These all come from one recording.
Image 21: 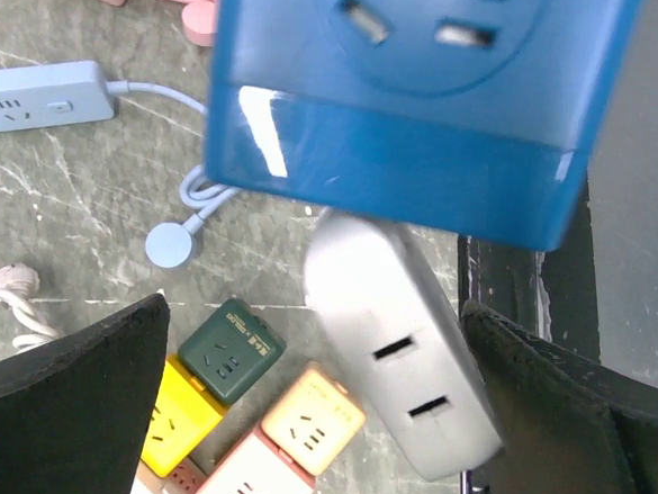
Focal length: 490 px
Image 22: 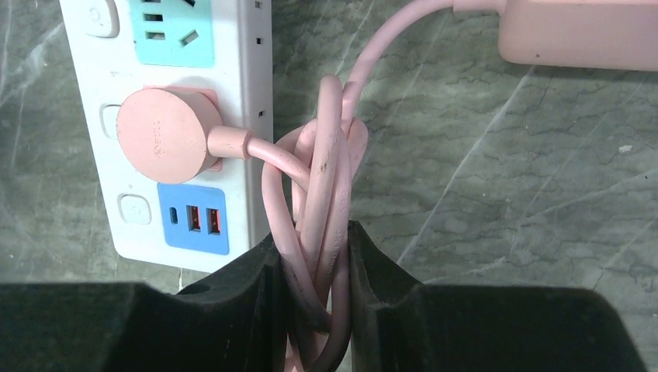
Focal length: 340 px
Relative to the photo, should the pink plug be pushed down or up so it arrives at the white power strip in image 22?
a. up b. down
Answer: a
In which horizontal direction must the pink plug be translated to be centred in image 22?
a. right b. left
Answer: a
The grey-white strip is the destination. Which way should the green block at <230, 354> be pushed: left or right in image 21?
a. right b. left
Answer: a
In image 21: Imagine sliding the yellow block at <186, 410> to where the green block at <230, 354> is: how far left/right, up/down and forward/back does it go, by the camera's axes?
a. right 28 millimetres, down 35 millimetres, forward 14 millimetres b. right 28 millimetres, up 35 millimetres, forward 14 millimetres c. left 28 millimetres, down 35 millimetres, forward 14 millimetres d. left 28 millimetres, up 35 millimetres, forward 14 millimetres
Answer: b
